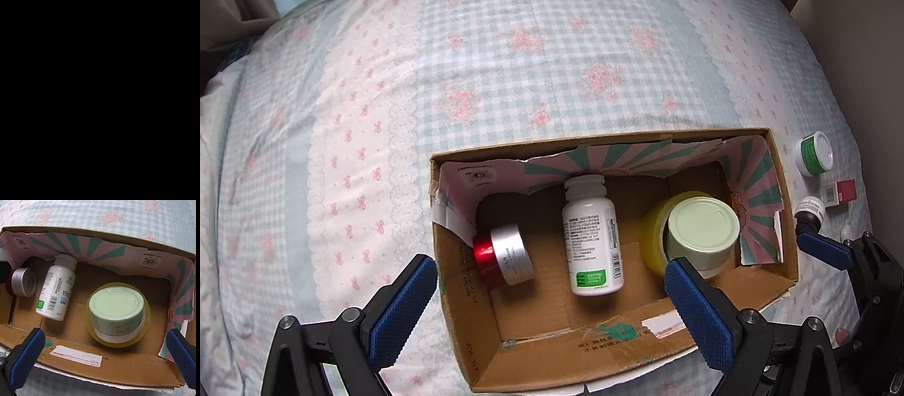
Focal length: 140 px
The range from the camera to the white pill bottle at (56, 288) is 21.3 cm.
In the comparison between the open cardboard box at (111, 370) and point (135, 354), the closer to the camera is the open cardboard box at (111, 370).
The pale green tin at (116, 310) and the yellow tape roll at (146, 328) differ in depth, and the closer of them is the pale green tin.
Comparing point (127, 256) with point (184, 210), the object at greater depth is point (184, 210).
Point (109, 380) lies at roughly 13.3 cm from the camera.
